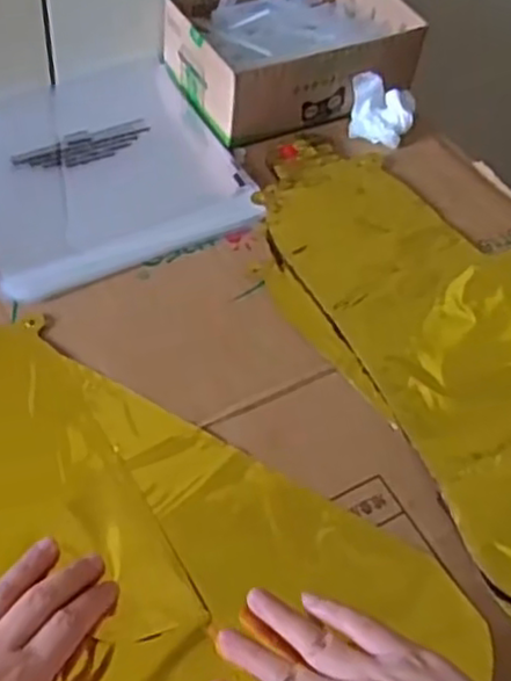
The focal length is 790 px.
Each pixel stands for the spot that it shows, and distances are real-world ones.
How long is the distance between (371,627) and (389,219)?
32.1 cm

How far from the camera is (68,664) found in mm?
404

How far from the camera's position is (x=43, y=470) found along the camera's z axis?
1.506 feet

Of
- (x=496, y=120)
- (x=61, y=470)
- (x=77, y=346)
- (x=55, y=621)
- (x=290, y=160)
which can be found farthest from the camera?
(x=496, y=120)

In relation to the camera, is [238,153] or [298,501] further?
[238,153]

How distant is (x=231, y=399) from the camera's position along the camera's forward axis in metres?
0.51

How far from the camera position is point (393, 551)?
18.27 inches

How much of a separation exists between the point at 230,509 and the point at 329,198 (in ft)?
0.91

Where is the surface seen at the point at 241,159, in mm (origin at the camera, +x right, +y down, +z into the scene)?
(-13, -150, 652)

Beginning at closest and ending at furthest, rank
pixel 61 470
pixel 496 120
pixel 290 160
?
pixel 61 470
pixel 290 160
pixel 496 120

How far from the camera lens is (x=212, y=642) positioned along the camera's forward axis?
42.2 cm

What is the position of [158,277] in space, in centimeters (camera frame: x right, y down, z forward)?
(-7.1, -4.5, 56.3)

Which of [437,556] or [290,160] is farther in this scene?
[290,160]

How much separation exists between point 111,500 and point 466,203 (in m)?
0.38

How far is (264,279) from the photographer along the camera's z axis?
1.878 ft

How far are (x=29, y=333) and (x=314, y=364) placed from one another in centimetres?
19.1

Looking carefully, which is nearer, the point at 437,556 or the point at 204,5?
the point at 437,556

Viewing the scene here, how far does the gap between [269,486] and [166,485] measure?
0.203 ft

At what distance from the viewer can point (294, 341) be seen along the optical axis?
53.6cm

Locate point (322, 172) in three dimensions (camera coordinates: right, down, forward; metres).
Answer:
(0.052, -0.135, 0.638)

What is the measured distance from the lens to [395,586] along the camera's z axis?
17.83 inches

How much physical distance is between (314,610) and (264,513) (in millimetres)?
69

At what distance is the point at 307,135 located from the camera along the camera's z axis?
670mm
